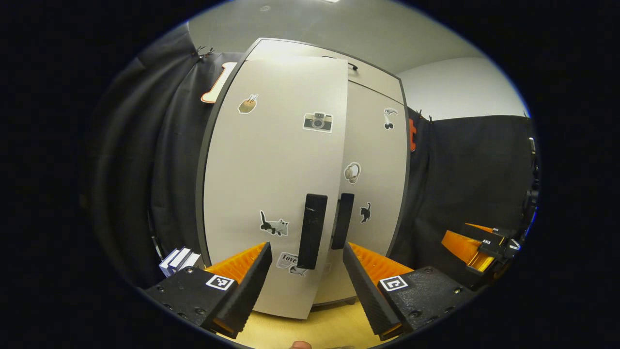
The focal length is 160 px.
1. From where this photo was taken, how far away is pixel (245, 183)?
9.4 in.
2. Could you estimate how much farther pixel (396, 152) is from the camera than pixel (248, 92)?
4.0 in.
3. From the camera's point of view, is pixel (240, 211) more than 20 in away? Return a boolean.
False
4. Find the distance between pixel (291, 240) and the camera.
9.6 in.
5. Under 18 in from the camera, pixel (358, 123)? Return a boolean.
True
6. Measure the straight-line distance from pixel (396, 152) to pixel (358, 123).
5.2 in.
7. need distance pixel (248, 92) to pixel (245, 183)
7.7 in.
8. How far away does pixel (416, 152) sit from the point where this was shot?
25.7 in.
